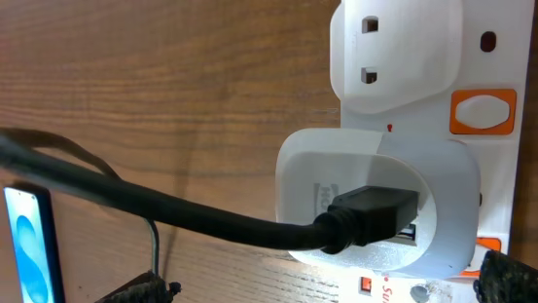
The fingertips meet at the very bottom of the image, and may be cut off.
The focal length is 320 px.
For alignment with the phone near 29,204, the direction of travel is left.
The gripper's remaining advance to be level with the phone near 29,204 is 19.2 cm.
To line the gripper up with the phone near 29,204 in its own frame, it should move 27.5 cm to the left and 8.3 cm down.
